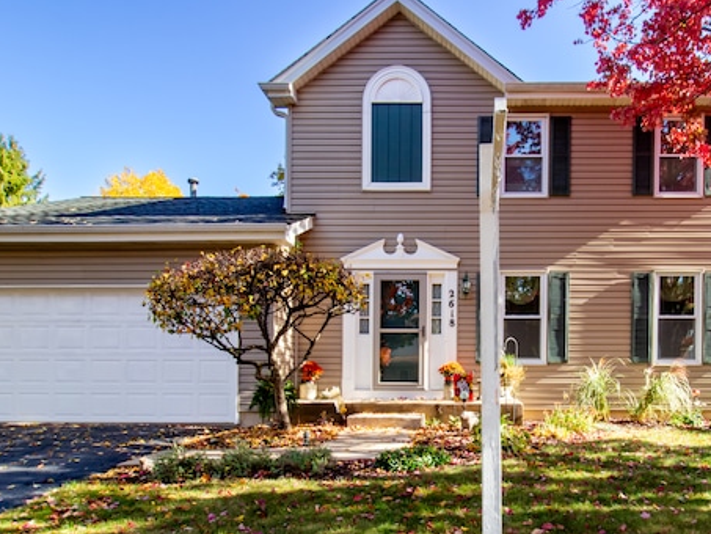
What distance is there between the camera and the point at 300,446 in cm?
634

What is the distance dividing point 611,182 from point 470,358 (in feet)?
11.9

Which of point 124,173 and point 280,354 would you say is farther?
point 124,173

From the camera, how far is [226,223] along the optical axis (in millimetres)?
7841

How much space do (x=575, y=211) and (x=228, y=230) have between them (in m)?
5.49

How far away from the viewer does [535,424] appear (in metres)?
7.93

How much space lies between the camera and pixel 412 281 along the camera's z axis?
8794 mm

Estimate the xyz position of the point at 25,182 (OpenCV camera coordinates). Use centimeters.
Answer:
(-1679, -428, 2739)

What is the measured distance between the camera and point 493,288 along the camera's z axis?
284 cm

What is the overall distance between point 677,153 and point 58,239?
9.58 meters

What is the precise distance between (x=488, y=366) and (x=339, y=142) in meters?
6.65

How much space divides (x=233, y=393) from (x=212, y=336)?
2101 millimetres

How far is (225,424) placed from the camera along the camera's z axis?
806 centimetres

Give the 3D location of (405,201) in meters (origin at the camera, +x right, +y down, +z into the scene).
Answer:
(0.80, -1.05, 8.89)

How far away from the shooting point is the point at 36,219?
8342 mm

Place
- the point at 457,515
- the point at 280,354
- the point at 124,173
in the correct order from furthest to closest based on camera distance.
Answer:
the point at 124,173
the point at 280,354
the point at 457,515

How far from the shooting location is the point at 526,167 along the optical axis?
29.8 feet

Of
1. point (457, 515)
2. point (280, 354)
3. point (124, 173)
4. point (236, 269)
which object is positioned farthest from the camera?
point (124, 173)

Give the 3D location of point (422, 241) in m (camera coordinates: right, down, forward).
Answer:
(1.07, -0.42, 8.83)

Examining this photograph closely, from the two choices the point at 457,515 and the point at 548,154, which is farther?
the point at 548,154

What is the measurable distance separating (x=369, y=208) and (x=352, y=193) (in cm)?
36

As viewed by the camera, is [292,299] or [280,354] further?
[280,354]

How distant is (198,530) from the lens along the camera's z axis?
3.97 metres
